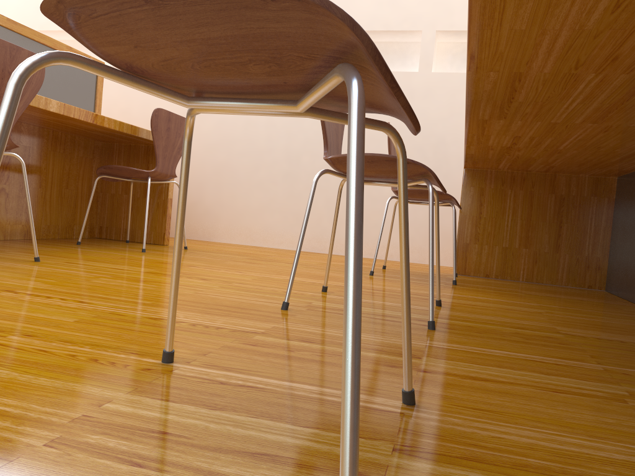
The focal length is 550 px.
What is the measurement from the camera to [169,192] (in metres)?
3.09

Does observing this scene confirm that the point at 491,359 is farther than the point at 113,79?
Yes

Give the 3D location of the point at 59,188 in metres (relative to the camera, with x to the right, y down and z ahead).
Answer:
(-1.35, -0.26, 2.88)

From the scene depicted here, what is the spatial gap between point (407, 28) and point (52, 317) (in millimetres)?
3046

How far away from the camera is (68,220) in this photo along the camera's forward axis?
2.98 metres

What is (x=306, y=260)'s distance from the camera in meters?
2.98

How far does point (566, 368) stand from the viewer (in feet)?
3.32

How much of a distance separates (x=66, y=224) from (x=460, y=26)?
259cm

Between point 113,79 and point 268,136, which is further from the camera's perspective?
point 268,136

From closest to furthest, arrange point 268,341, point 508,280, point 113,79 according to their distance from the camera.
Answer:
point 113,79 → point 268,341 → point 508,280

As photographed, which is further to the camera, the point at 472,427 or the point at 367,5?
the point at 367,5

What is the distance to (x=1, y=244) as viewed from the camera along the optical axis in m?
2.35

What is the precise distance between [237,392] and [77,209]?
2.65m

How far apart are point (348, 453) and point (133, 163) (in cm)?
304

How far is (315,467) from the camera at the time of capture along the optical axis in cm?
52

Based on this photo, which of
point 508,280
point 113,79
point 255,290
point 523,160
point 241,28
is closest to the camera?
point 241,28

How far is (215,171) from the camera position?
3.84m

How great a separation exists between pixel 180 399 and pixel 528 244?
245 cm

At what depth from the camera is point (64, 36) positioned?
429 cm

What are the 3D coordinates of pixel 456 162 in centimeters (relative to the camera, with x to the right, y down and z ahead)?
(86, -47, 343)

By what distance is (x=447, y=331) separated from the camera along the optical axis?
1.27 m

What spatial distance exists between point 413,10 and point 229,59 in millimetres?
3360

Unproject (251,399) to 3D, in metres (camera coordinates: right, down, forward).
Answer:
(-0.08, 0.20, 0.69)
